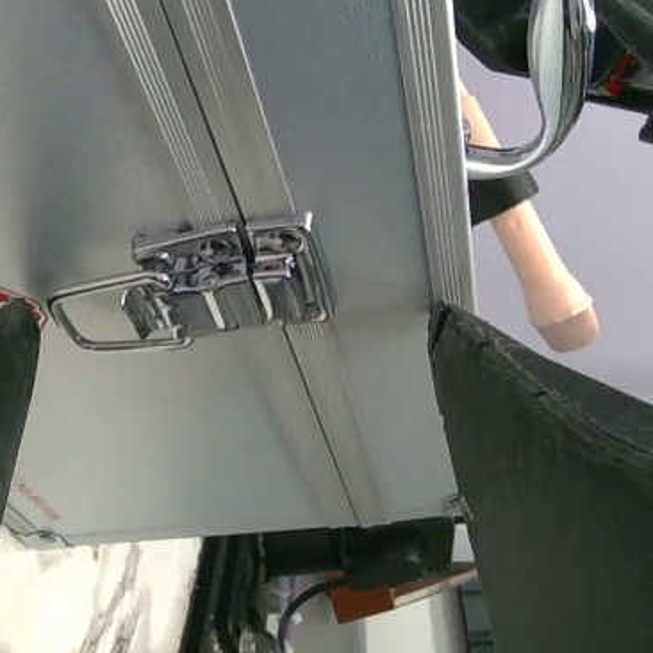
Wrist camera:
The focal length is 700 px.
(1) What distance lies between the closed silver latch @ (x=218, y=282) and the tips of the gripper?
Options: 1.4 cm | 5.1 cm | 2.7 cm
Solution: 1.4 cm
